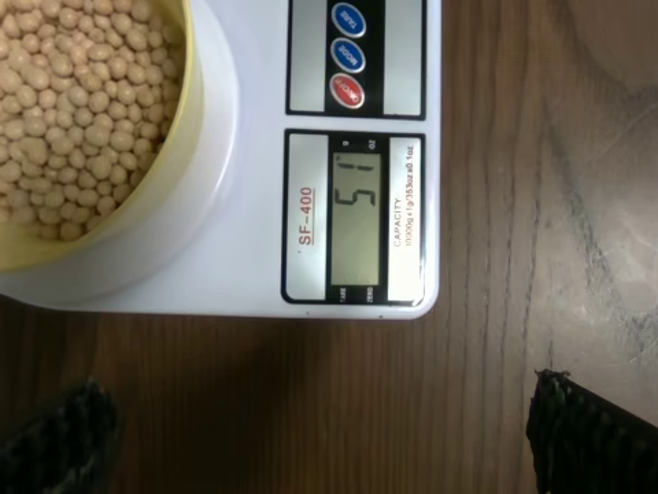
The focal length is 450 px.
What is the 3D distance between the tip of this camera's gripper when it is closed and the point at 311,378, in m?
0.098

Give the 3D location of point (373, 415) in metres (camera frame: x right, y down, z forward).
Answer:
(0.019, 0.071, 0.188)

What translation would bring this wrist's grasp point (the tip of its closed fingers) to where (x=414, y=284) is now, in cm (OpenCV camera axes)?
(3.5, -1.9, 7.9)

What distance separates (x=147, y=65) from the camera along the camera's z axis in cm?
15.3

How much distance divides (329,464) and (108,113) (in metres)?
0.161

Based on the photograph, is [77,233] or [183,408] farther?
[183,408]

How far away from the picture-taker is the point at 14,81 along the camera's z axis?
15.4 centimetres

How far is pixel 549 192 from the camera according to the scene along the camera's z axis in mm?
189

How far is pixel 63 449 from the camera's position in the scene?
3.19 inches

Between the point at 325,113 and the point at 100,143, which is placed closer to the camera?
the point at 100,143

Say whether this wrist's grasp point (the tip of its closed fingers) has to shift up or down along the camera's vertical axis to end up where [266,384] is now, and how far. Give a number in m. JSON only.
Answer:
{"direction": "down", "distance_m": 0.025}

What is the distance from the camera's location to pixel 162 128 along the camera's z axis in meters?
0.150

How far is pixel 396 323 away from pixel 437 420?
44 millimetres

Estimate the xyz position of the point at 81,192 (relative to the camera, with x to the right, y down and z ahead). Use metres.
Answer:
(-0.082, -0.018, 0.147)

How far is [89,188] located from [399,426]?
150 mm

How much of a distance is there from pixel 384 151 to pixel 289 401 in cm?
11.1

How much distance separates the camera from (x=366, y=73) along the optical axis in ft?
0.588

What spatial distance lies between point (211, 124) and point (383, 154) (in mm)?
66

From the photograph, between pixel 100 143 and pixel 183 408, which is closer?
pixel 100 143

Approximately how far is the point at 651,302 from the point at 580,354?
0.119 feet

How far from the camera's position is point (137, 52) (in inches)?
6.05

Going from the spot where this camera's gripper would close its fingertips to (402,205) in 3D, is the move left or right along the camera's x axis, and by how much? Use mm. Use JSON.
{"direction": "right", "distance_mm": 31}

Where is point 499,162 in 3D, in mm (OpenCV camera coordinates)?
(73, -36, 191)

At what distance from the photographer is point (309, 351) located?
19.1 cm

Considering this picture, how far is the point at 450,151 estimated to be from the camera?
193mm
